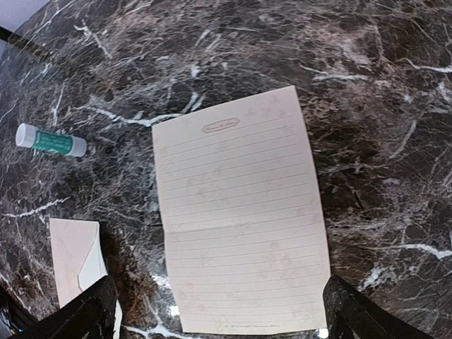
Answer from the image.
Scanning the photo from its right edge to its left, does the centre come before or after the envelope?
before
Relative to the envelope, is the camera's pointing error a leftward one?
no
